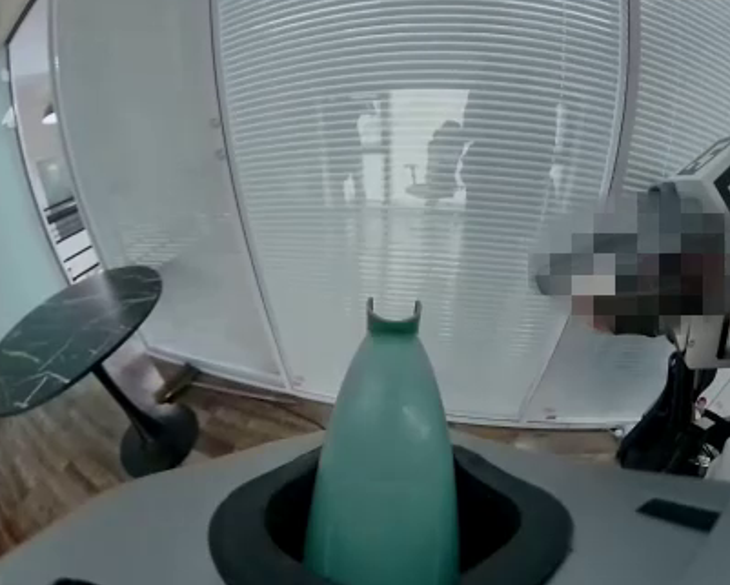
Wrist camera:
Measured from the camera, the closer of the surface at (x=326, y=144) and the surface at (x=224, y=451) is the surface at (x=326, y=144).
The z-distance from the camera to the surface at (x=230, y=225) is 88.7 cm.
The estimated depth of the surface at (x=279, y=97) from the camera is 65.5 cm.
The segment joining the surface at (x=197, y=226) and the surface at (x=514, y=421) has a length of 152.9 cm.
